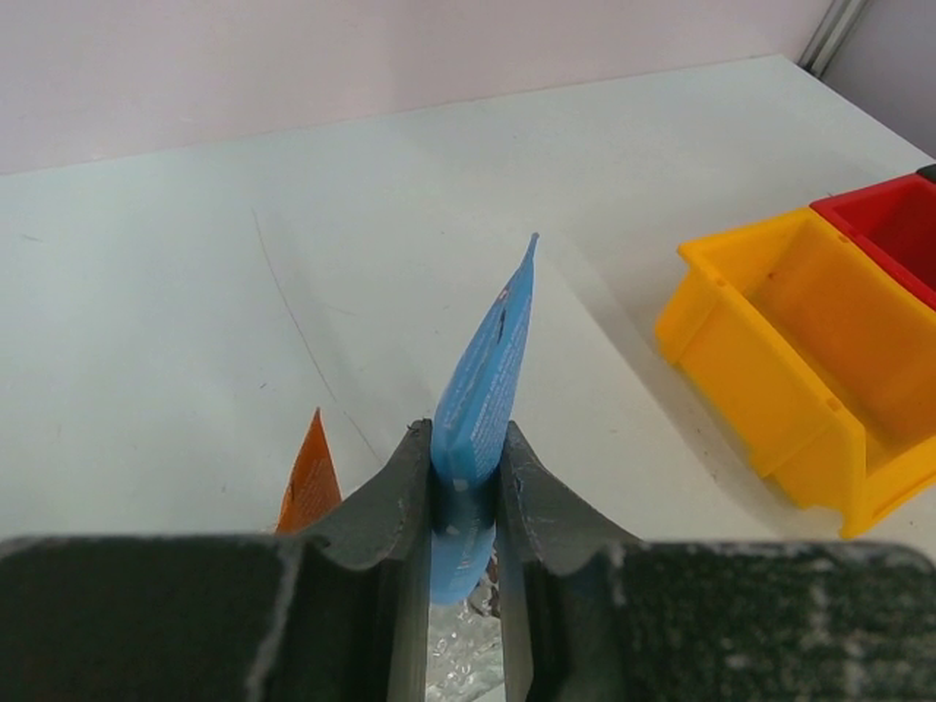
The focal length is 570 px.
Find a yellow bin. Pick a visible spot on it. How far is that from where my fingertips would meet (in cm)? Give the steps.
Where the fingertips would meet: pixel (465, 423), depth: about 14.9 cm
Yellow bin: pixel (853, 395), depth: about 38.3 cm
Forward = object depth - fingertip depth = 38.3 - 14.9 = 23.4 cm
Right of the fingertips: about 26.0 cm
Down from the fingertips: about 1.0 cm
Total distance = sqrt(forward^2 + right^2 + down^2) = sqrt(23.4^2 + 26.0^2 + 1.0^2) = 35.0 cm
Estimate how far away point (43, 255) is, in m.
0.376
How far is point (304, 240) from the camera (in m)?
0.413
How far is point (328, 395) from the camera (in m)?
0.339
